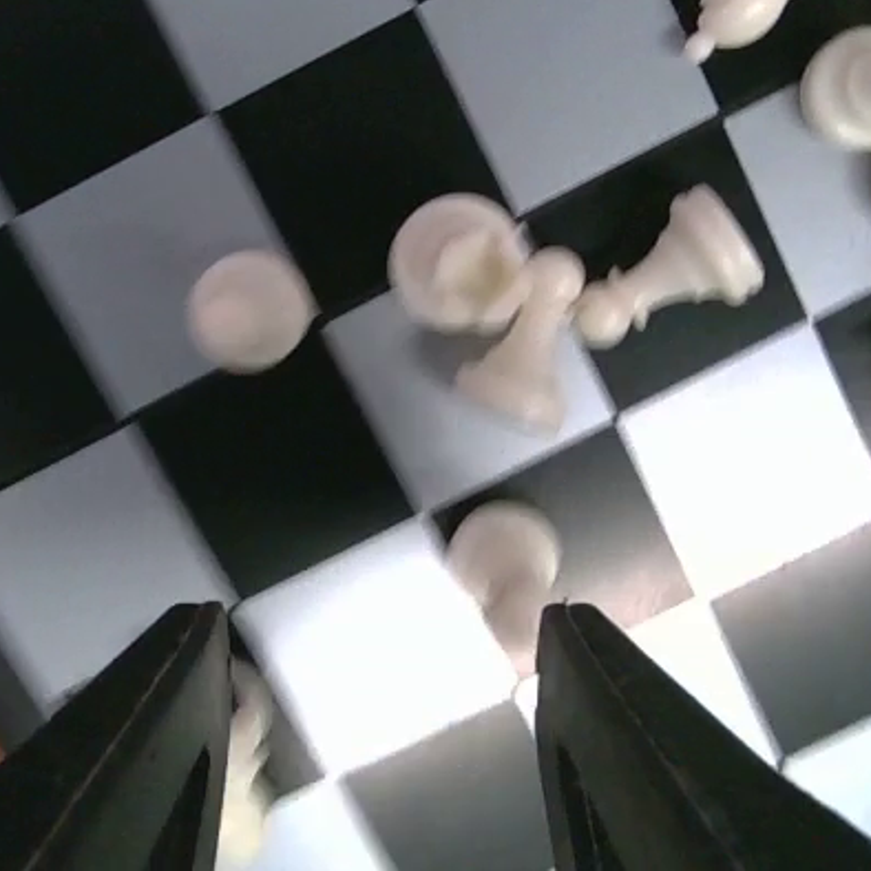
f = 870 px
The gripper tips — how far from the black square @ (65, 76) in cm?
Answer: 8.7
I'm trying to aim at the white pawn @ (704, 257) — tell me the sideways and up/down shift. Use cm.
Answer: 4.0 to the right; 3.5 up
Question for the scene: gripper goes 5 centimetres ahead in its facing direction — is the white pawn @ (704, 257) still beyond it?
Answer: no
